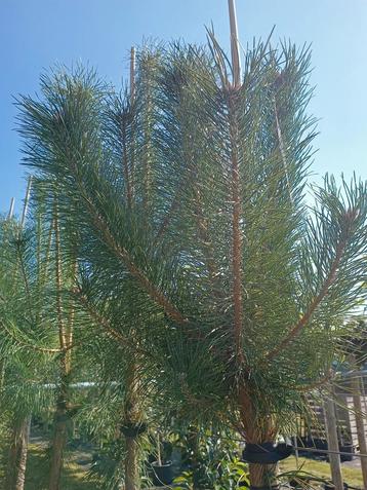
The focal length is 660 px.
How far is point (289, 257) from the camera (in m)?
1.81
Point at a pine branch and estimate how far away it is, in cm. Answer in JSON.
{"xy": [322, 291], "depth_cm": 170.0}
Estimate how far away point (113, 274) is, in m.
1.86
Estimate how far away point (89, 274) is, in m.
1.92
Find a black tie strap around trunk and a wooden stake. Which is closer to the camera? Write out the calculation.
Black tie strap around trunk: pixel (266, 453), depth ≈ 180.9 cm
Wooden stake: pixel (132, 74), depth ≈ 243.1 cm
Depths: 180.9 < 243.1
Closer: black tie strap around trunk
